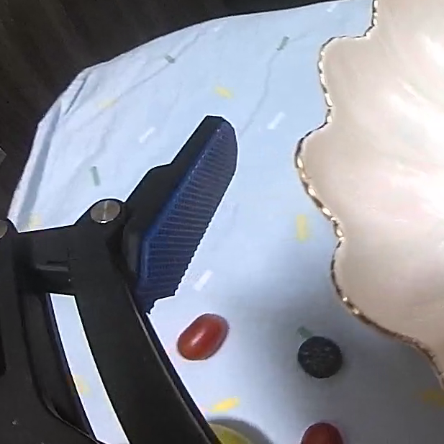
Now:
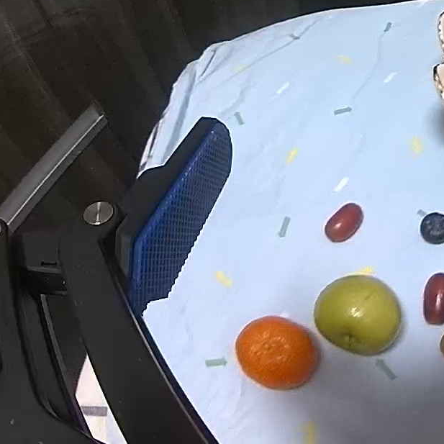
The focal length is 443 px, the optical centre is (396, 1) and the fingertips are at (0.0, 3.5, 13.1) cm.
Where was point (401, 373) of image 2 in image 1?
out of view
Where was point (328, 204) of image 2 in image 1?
[185, 308]
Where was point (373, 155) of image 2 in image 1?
[246, 238]
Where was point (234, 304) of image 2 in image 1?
[97, 409]
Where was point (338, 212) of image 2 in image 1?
[194, 324]
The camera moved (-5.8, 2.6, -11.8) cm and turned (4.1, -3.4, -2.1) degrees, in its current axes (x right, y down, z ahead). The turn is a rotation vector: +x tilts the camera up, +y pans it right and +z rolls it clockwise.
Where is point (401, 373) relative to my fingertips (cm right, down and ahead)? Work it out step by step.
Match in image 1: out of view, so can't triangulate
Depth ≈ 18.4 cm
Right of the camera ≈ 0.3 cm
Down from the camera ≈ 21.0 cm
Offset = (right, down, depth) - fingertips = (0.3, 21.0, 18.4) - (0.0, 3.5, 13.1) = (0.3, 17.5, 5.3) cm
Between the fingers? no
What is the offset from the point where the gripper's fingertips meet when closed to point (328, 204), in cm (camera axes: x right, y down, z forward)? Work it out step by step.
Match in image 1: (185, 308)
Lens distortion: too large to triangulate
Depth ≈ 28.6 cm
Right of the camera ≈ -4.8 cm
Down from the camera ≈ 14.2 cm
Offset = (right, down, depth) - fingertips = (-4.8, 14.2, 28.6) - (0.0, 3.5, 13.1) = (-4.8, 10.7, 15.5) cm
Between the fingers? no
